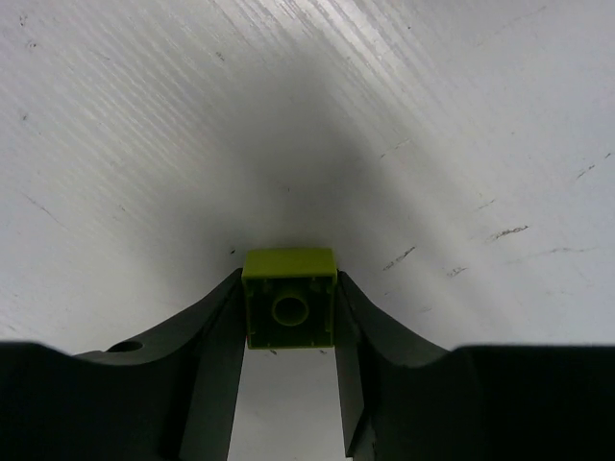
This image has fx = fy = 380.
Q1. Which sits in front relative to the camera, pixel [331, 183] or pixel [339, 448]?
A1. pixel [331, 183]

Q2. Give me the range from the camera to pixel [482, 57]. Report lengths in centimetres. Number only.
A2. 12.0

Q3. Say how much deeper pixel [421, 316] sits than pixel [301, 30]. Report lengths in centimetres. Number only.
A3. 4.8

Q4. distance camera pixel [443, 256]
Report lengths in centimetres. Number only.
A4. 15.1

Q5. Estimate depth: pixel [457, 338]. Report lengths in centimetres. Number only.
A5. 16.9

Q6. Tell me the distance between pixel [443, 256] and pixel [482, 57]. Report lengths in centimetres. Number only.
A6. 7.3

